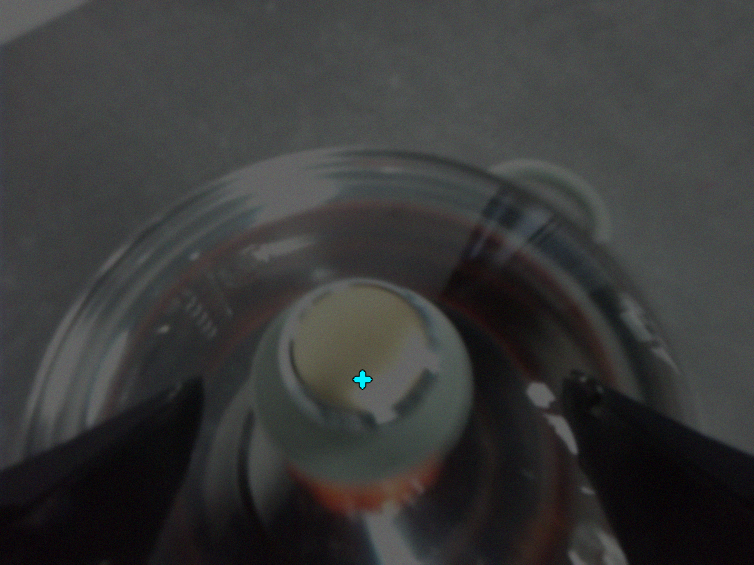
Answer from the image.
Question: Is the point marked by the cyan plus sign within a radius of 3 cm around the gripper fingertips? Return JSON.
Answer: {"answer": true}

